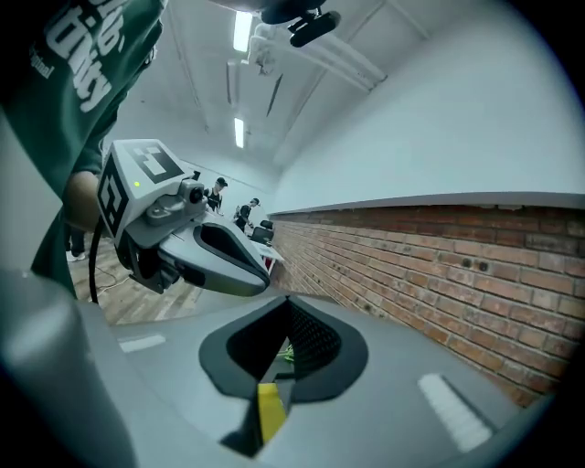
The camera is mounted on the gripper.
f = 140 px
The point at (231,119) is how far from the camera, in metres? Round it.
About 2.90 m.

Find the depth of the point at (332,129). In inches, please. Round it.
About 70 in.

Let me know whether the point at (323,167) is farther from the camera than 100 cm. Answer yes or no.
Yes.

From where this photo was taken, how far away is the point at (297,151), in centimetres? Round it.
About 329 cm.

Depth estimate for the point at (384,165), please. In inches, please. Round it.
About 28 in.

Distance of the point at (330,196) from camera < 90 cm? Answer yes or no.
No.

